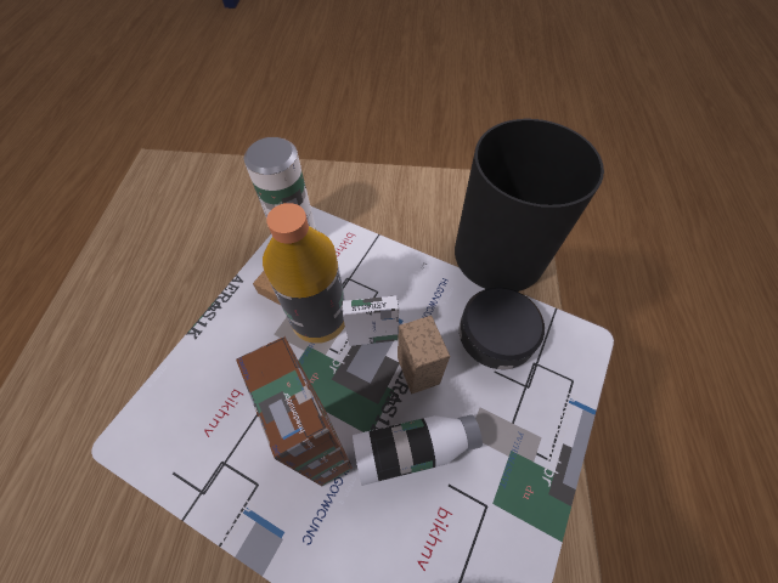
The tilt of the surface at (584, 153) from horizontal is 89°.
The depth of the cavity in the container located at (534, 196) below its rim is 5.7 inches.
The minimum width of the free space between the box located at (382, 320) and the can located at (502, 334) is 2.7 inches.
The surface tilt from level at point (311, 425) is 0°.
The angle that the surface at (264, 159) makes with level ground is 0°.
